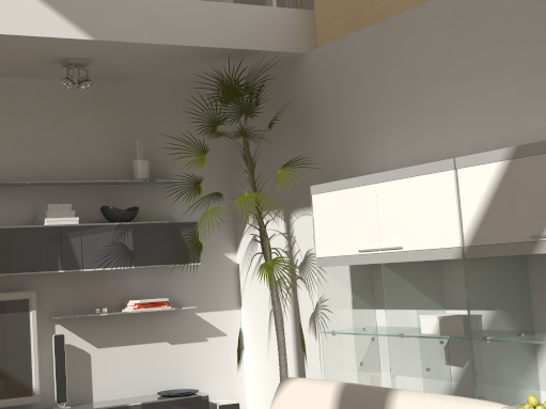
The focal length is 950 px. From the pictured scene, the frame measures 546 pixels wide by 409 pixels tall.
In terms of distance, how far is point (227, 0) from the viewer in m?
7.38

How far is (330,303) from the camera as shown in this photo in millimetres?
5594

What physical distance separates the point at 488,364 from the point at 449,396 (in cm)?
148

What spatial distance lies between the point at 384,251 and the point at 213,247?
7.41 ft

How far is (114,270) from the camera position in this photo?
6621 millimetres

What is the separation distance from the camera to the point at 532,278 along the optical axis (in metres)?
4.72

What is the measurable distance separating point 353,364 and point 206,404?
139cm

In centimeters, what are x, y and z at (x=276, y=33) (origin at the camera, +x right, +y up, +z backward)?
(2, 112, -620)

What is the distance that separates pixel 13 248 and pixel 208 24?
1.89 meters

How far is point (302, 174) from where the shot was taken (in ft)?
20.9

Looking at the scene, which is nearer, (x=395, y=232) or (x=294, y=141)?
(x=395, y=232)

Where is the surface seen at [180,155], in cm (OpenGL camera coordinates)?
(-69, 36, -698)

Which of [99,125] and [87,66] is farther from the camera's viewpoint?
[99,125]

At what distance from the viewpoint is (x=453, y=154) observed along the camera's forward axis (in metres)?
5.16

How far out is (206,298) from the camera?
6984 mm

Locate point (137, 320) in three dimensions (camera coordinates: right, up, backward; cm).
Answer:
(-96, -82, -668)

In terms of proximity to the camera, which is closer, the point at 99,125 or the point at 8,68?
the point at 8,68

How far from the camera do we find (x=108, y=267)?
6282mm

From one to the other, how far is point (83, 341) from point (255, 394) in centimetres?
135

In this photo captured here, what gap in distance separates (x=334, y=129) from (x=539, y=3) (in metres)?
1.74

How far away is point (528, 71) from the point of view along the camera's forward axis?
4703 millimetres

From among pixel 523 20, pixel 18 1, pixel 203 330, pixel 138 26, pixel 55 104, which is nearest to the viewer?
pixel 523 20

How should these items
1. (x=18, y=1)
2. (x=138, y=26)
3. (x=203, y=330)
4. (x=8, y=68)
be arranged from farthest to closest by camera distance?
(x=203, y=330) > (x=8, y=68) > (x=138, y=26) > (x=18, y=1)
